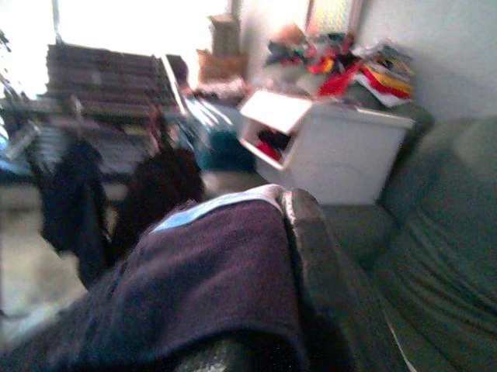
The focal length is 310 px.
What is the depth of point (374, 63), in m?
1.072
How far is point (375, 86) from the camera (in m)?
1.050
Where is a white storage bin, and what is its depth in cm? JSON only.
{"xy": [361, 154], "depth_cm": 83.9}
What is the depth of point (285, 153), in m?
0.908
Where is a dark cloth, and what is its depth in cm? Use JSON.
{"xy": [197, 280], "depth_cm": 6.2}
